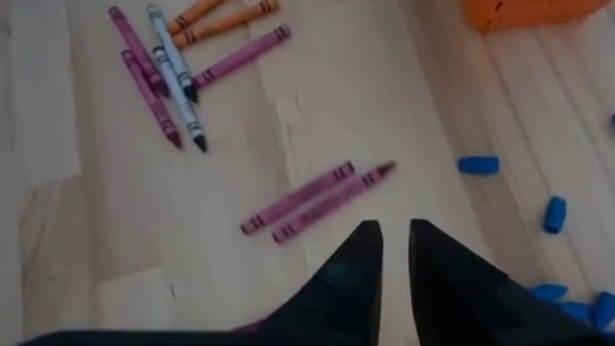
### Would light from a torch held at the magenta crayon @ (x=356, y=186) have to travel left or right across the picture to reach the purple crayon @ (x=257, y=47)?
left

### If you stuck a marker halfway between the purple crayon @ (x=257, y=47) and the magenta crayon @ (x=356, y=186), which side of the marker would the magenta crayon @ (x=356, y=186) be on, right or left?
right

